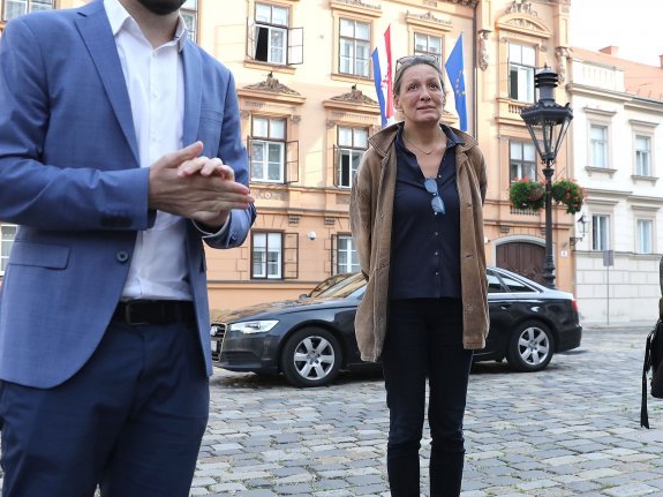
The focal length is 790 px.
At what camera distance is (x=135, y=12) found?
6.62 feet

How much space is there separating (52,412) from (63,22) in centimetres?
89

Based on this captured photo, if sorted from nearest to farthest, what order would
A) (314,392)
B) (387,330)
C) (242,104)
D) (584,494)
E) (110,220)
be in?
(110,220) → (387,330) → (584,494) → (314,392) → (242,104)

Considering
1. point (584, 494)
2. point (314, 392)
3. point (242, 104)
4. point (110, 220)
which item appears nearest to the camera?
point (110, 220)

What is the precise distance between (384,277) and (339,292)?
6.50 metres

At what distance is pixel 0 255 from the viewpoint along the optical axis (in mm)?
21040

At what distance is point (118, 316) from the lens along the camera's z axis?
184 cm

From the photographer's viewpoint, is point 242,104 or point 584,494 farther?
point 242,104

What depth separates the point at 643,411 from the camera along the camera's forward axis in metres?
3.38

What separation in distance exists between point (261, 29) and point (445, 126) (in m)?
22.0

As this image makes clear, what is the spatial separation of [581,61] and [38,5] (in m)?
19.0

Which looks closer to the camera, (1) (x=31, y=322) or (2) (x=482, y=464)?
(1) (x=31, y=322)

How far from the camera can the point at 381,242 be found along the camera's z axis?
3141 mm

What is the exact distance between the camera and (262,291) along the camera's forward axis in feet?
76.6

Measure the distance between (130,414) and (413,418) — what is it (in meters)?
1.50

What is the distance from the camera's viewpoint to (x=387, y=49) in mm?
22180

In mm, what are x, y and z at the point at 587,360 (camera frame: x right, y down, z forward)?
(3858, 1691, 11588)

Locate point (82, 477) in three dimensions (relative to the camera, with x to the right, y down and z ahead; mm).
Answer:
(-529, 492, 1762)

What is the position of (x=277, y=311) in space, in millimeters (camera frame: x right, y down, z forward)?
(-594, 707, 8918)

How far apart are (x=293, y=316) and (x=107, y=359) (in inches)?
278

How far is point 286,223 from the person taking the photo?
79.1ft

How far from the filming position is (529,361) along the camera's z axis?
33.4 ft

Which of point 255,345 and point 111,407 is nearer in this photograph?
point 111,407
